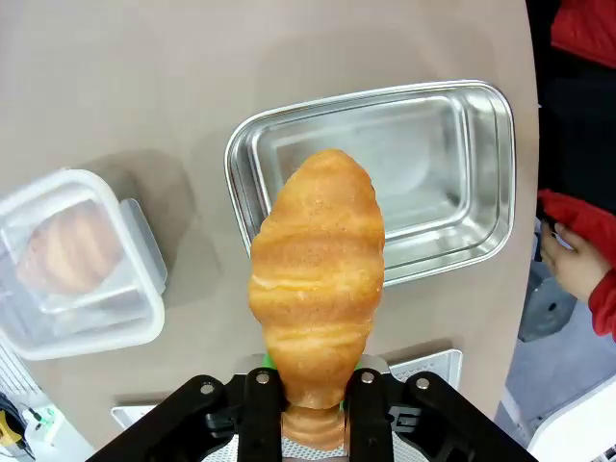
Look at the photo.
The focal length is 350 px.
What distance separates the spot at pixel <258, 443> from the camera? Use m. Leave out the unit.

0.075

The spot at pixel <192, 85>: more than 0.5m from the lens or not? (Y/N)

N.

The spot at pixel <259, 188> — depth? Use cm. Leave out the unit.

24.8

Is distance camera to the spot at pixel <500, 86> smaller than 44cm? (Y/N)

Y.

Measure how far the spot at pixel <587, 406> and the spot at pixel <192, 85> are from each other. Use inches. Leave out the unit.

33.1

